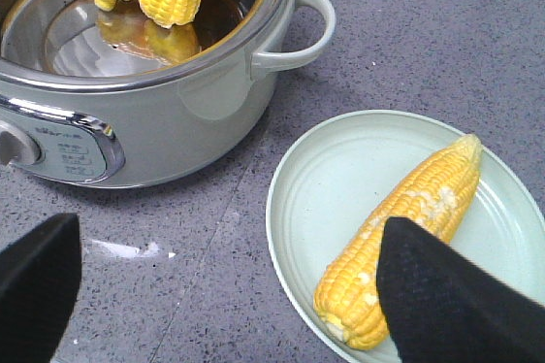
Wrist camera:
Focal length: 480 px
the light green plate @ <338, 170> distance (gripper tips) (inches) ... 10.6
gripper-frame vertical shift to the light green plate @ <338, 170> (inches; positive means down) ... 3.7
